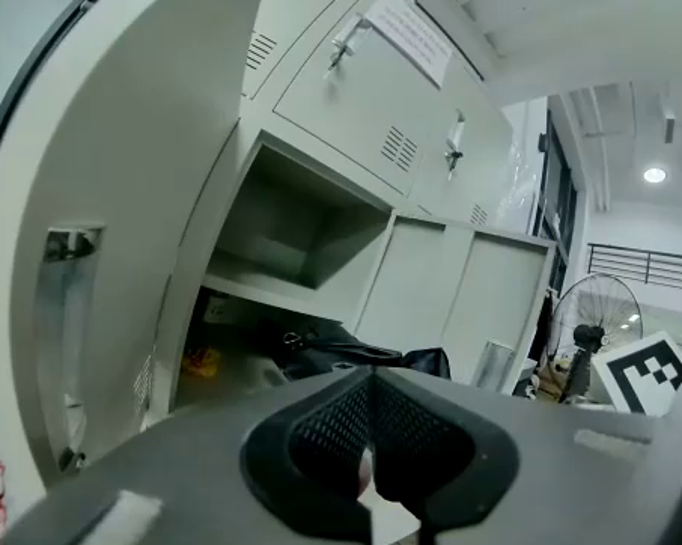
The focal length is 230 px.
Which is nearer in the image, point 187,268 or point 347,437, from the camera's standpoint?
point 347,437

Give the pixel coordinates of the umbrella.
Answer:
(351, 359)

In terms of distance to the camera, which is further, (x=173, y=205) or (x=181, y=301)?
(x=181, y=301)

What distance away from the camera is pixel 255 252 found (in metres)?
0.663

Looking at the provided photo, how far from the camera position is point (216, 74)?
0.107 meters

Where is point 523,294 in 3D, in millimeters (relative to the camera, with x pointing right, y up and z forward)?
(230, -30, 235)

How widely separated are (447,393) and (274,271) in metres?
0.628

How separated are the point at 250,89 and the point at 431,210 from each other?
361 millimetres

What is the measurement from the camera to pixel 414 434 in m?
0.073

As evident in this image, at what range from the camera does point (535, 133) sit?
1487 millimetres

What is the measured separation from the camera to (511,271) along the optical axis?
9.89 inches

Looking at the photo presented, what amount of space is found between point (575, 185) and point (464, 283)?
6.484m

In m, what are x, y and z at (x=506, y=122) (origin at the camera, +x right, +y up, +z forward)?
(0.485, 0.452, 0.493)

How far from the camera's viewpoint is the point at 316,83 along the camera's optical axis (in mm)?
271

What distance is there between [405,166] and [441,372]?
33.7cm

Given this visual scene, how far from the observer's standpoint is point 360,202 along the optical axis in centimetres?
50.0

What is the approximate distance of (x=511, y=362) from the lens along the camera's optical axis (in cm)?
22.6

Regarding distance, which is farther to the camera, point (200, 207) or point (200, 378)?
point (200, 378)
